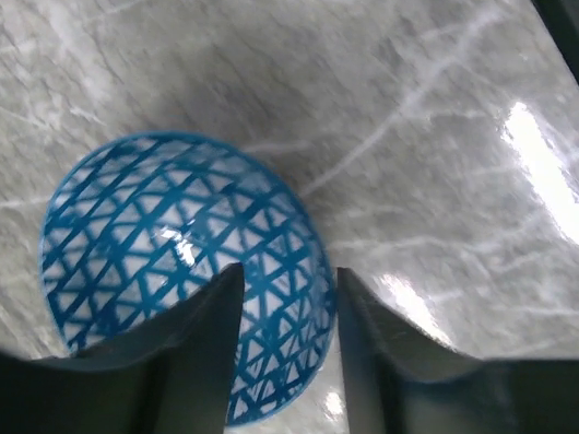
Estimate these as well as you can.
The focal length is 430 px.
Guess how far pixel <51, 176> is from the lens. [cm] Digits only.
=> 22.7
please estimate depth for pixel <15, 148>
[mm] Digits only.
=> 228
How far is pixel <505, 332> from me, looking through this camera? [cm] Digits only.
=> 19.2
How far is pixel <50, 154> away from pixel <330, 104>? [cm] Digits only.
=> 14.7
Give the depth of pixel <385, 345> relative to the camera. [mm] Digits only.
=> 80
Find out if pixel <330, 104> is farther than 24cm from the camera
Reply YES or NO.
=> NO
